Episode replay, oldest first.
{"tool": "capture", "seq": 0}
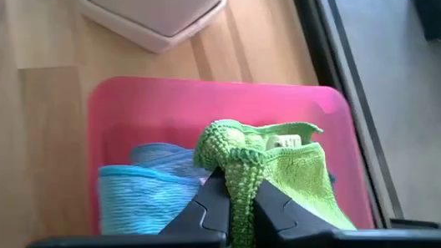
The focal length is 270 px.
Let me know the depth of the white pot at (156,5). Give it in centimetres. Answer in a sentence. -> The depth of the white pot at (156,5) is 17.7 centimeters.
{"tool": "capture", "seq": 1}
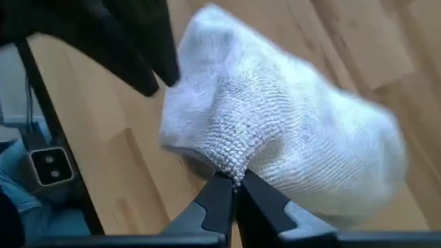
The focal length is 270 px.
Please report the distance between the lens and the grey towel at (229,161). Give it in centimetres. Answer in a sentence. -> From the viewpoint of this photo, the grey towel at (229,161) is 9.7 centimeters away.
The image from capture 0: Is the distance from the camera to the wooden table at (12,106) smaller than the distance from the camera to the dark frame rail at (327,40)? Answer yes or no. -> Yes.
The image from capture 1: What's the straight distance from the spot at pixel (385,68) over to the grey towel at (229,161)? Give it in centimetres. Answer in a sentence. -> The segment joining the spot at pixel (385,68) and the grey towel at (229,161) has a length of 19.3 centimeters.
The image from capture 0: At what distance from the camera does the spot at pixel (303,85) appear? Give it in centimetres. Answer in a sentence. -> The spot at pixel (303,85) sits 29.7 centimeters from the camera.
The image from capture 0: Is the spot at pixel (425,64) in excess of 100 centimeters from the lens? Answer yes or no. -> Yes.
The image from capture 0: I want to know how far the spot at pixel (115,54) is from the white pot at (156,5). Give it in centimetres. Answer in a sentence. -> Measured in 3D, the distance from the spot at pixel (115,54) to the white pot at (156,5) is 6.0 centimeters.
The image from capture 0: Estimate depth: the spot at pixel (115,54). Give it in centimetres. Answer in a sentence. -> The z-distance from the camera to the spot at pixel (115,54) is 21.3 centimeters.
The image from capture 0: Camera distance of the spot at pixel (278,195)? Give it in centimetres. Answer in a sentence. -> The camera sees the spot at pixel (278,195) at a depth of 7.8 centimeters.
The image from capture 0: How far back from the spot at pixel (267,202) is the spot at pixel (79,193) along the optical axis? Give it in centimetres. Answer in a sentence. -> Relative to the camera, the spot at pixel (79,193) is deeper than the spot at pixel (267,202) by 10.3 centimeters.
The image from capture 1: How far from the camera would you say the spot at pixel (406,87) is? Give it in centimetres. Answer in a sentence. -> By my estimate, the spot at pixel (406,87) is 22.3 centimeters from the camera.
